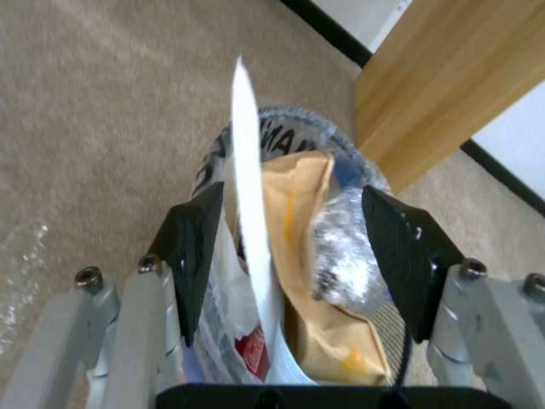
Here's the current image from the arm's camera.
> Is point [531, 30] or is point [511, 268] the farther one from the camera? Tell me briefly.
Point [511, 268] is farther.
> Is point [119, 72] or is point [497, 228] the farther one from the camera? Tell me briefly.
Point [497, 228] is farther.
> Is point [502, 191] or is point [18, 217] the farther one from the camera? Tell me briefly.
Point [502, 191] is farther.
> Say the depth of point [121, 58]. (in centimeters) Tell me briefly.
Roughly 50.1 cm.
